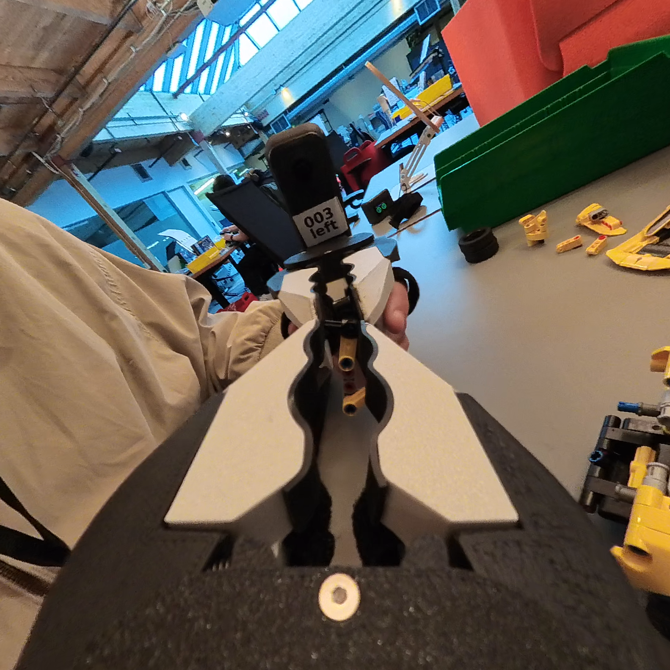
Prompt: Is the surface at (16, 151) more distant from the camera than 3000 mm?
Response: yes

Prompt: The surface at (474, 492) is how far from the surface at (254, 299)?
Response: roughly 3364 mm

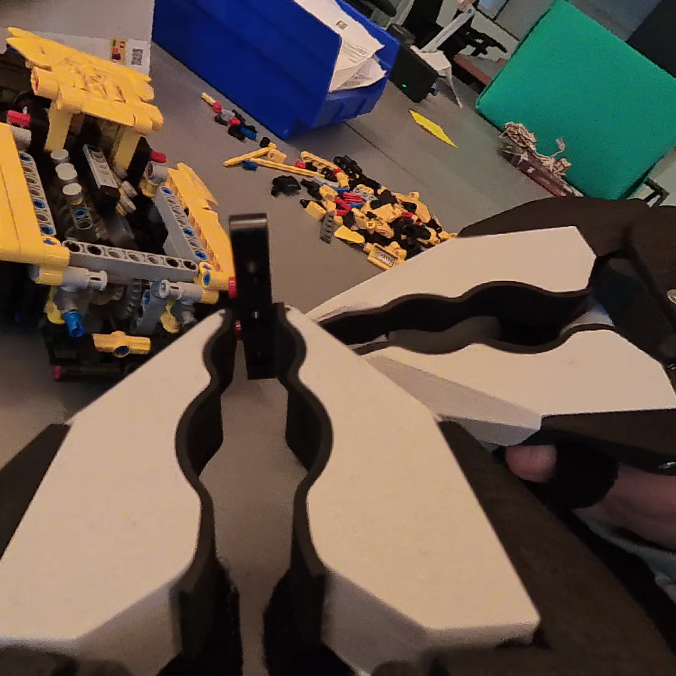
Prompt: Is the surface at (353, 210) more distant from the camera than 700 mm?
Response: no

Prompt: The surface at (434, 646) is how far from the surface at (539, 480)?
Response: roughly 132 mm

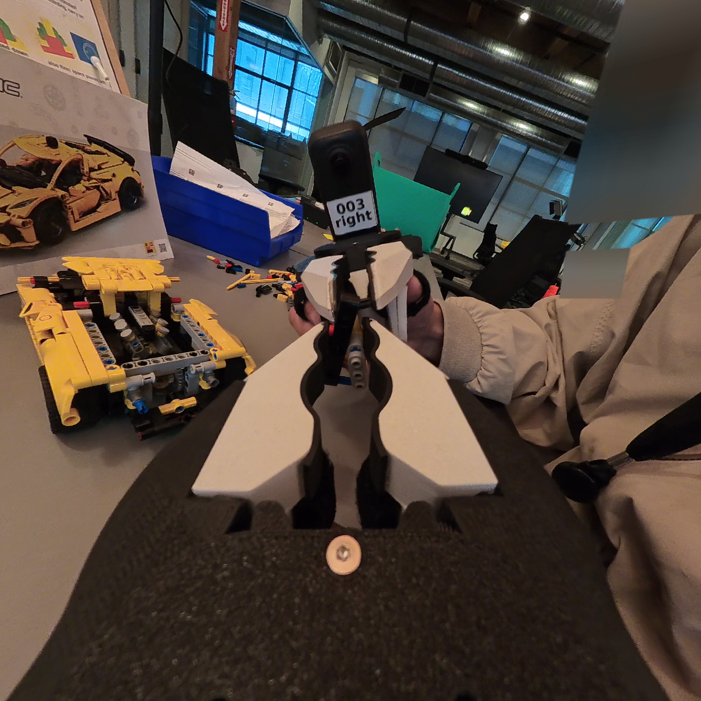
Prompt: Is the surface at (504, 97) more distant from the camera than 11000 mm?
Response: no

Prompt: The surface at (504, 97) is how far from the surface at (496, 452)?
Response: roughly 6183 mm

